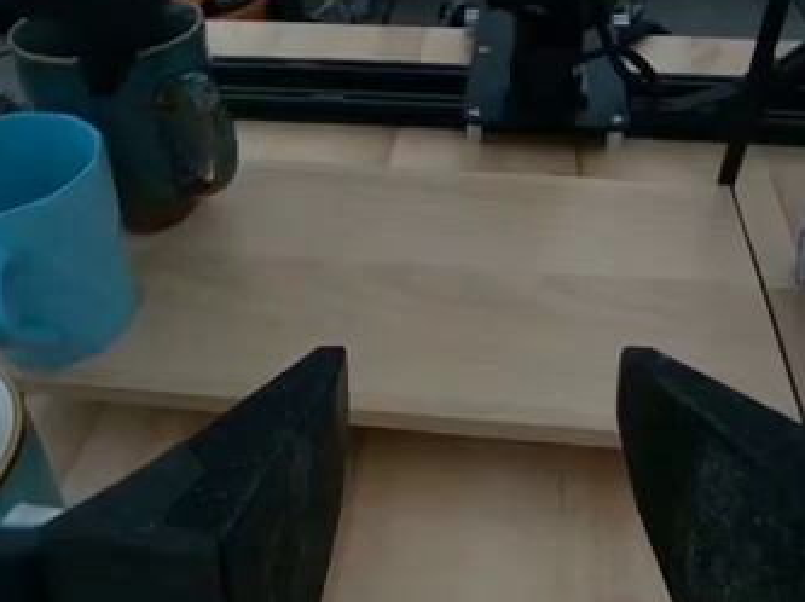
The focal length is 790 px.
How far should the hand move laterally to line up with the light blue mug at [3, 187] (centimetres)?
Best guess: 21.4cm left.
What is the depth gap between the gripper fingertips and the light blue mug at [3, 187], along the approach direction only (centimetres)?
I'd say 26.5cm.
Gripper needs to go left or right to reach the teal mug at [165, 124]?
left
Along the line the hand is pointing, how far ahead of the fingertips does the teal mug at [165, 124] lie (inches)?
Approx. 11.4in.
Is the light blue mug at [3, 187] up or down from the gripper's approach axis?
The gripper should go down.
